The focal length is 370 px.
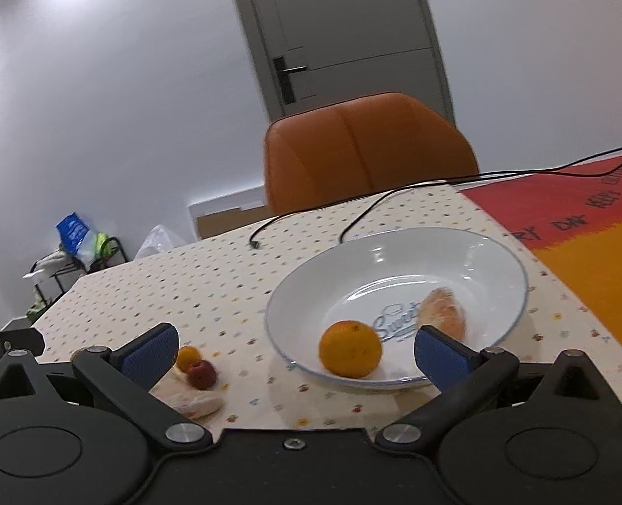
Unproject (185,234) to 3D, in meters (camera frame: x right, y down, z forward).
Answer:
(-0.666, -0.093, 1.894)

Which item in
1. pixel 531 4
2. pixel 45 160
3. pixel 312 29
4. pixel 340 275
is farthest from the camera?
pixel 45 160

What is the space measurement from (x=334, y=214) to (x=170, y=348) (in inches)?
18.56

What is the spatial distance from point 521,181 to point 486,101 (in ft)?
3.323

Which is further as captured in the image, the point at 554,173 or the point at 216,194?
the point at 216,194

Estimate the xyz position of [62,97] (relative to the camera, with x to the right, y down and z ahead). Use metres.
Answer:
(-1.355, -0.843, 1.556)

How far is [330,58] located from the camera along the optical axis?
1.566m

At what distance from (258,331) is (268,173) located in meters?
0.401

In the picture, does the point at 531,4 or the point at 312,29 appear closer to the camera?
the point at 531,4

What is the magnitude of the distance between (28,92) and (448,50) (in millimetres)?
2279

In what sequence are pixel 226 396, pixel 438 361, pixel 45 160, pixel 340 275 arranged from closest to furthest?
pixel 438 361
pixel 226 396
pixel 340 275
pixel 45 160

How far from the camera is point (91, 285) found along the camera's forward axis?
0.573 metres

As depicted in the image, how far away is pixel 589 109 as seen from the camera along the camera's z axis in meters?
0.705

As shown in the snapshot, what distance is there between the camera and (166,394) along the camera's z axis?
0.854 ft

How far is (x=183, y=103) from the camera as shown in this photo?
1629mm

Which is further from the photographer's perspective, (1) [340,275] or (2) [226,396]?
(1) [340,275]

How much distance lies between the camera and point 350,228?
1.669 feet

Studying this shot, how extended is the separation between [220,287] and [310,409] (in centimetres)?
24.1

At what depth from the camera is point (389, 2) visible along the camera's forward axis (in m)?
1.449

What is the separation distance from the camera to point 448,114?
167.5cm

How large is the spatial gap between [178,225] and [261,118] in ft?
2.329

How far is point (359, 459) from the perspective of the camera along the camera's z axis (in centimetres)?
5.2

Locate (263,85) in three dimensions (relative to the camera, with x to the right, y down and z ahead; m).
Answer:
(-0.219, -0.786, 1.612)
